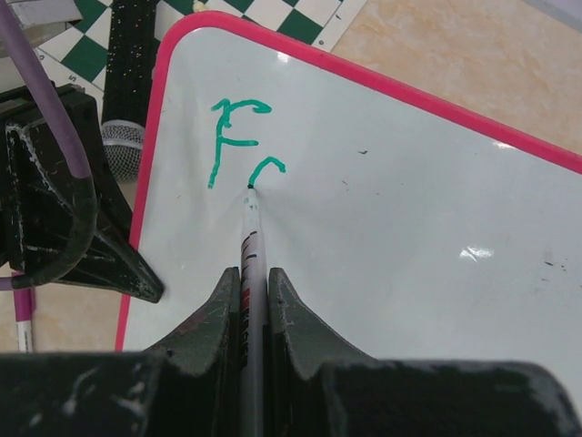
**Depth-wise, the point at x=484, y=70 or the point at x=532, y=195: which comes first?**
The point at x=532, y=195

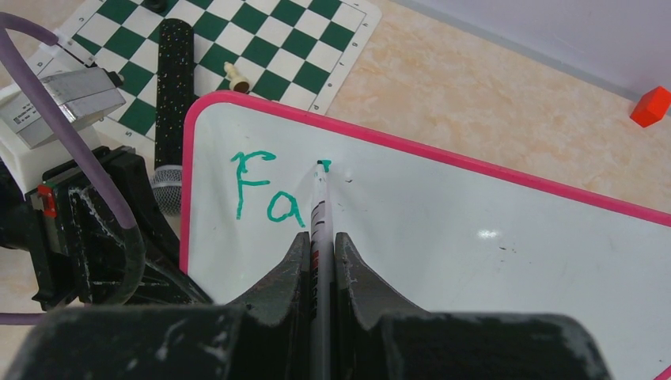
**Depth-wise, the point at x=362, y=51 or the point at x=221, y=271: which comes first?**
The point at x=221, y=271

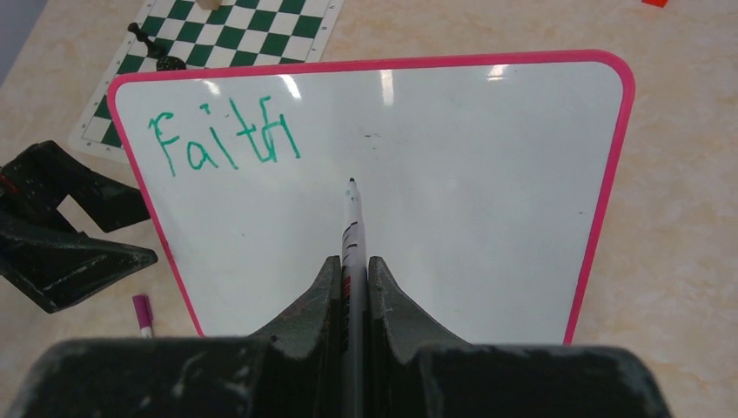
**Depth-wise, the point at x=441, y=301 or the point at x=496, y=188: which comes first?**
The point at x=496, y=188

